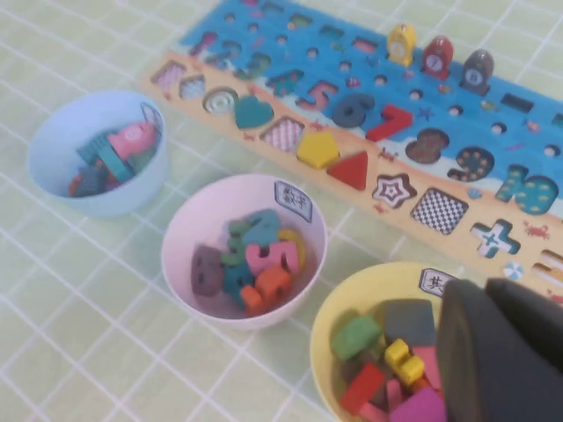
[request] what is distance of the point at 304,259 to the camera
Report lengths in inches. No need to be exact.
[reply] 16 inches
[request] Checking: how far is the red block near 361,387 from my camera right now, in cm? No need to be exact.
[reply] 34 centimeters
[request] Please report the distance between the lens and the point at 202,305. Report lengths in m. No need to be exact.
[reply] 0.40 meters
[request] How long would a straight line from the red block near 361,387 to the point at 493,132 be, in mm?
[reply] 248 millimeters
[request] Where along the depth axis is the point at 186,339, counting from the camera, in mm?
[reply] 399 millimeters
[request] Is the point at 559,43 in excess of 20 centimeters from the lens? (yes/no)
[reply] yes
